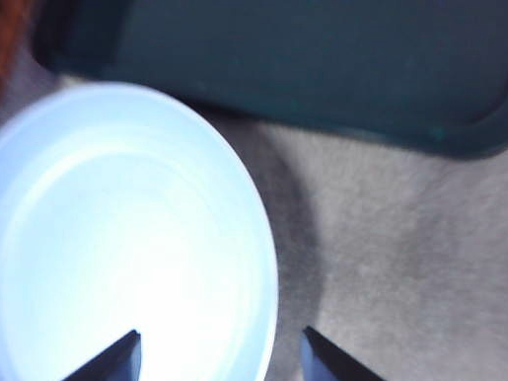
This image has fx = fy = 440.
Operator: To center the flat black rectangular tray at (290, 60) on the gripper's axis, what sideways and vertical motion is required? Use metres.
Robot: right by 0.032, up by 0.073
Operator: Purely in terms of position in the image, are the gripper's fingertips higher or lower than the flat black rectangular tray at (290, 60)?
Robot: lower
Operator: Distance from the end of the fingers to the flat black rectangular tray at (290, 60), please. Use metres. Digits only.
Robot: 0.142
